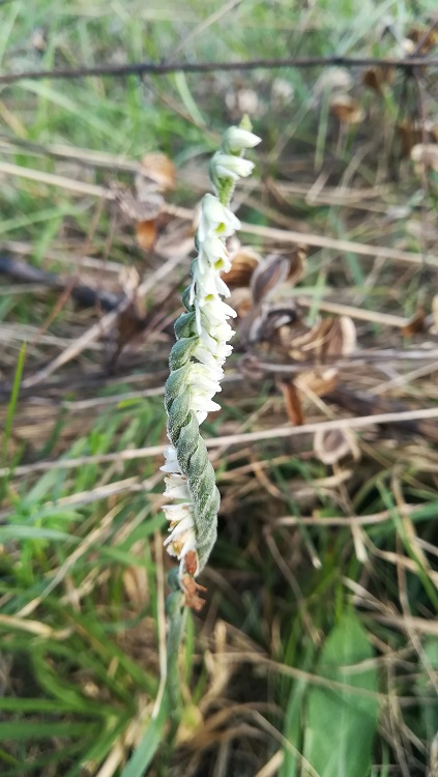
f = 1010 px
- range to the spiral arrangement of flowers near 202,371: 15.3 centimeters
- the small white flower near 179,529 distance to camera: 17.3 centimeters
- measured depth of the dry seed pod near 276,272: 24.1 centimeters
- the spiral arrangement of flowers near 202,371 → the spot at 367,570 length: 12.1 centimeters
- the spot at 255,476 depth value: 27.6 centimeters
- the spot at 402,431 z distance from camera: 27.0 centimeters
